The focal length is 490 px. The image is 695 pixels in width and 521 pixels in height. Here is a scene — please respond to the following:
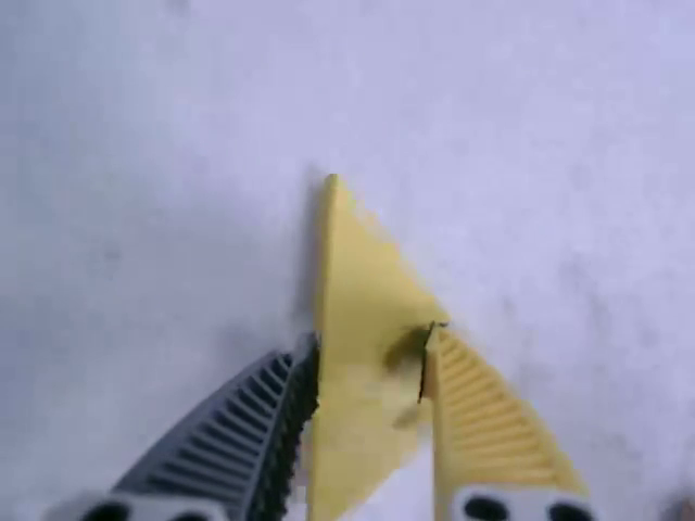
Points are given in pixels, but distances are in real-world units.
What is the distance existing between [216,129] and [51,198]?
0.04m

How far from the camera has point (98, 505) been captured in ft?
0.25

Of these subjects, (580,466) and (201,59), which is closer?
(201,59)

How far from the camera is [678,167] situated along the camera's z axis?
0.12 m

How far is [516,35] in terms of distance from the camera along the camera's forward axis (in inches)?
4.31

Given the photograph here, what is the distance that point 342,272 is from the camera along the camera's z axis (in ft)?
0.40

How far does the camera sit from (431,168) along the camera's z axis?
0.389 ft

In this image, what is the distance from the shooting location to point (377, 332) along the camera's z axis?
12.5 cm

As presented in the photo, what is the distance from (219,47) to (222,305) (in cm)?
6.3

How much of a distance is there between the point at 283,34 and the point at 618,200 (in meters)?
0.09

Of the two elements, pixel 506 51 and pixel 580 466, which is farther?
pixel 580 466

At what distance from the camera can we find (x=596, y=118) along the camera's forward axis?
0.12 m

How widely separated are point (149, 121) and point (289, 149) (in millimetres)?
33

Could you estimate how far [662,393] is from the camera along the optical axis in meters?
0.14

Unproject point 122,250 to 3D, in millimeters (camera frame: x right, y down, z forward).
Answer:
(-54, -1, 125)

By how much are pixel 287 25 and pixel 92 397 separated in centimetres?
11.0

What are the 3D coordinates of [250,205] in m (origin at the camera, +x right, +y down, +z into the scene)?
(-0.021, -0.012, 0.122)

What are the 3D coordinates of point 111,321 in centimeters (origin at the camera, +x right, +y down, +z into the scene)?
(-5.9, 1.8, 13.1)

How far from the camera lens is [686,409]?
138mm

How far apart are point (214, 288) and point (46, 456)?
0.240 feet
